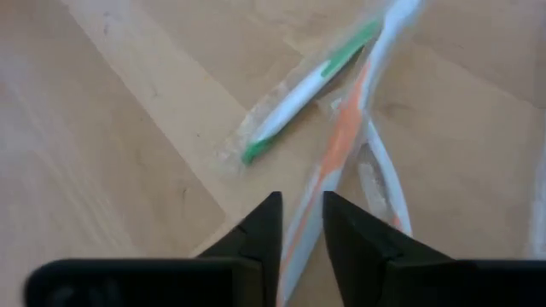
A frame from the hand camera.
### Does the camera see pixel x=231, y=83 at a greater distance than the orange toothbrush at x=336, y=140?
Yes

